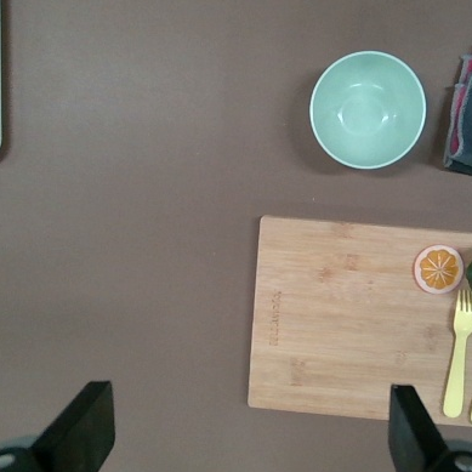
what sideways move puts the gripper in line with the cutting board at pixel (347, 327) in cm?
right 8.7
For alignment with the orange slice, what lateral step should the arm take in cm?
right 19.0
What is the remaining forward travel for the fingers to reach the cutting board at pixel (347, 327) in cm? Leave out the unit.
38.9
Measured only along the gripper's pointing direction, how far away from the fingertips is the orange slice in cm? Leave out the unit.
37.8
